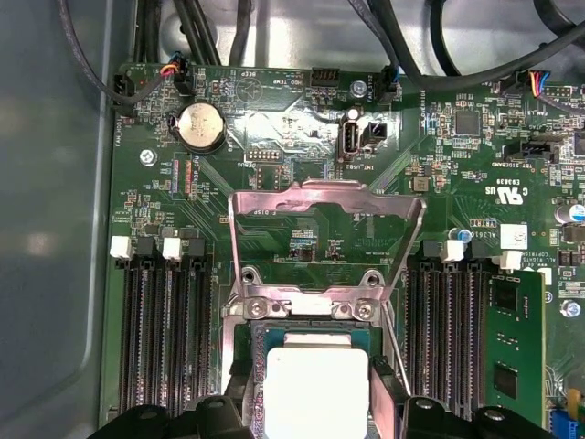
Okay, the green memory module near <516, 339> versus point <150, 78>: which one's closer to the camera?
The green memory module near <516, 339>

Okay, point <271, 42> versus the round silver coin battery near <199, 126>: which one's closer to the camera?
The round silver coin battery near <199, 126>

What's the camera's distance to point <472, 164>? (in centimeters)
About 16.8 centimeters

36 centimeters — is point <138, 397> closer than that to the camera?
Yep

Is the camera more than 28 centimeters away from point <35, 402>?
Nope

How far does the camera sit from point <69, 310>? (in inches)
About 5.4 inches

